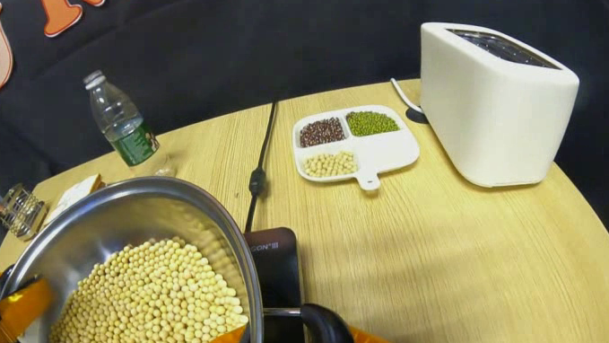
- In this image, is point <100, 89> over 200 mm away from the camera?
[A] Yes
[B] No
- A
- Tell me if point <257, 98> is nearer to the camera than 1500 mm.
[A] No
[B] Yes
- B
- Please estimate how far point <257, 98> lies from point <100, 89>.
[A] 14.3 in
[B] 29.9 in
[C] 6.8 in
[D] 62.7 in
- A
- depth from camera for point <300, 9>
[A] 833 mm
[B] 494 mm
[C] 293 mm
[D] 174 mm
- B
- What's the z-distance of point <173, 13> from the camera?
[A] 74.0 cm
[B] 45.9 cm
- B
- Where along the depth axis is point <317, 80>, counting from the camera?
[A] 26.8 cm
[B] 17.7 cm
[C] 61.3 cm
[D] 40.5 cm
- C
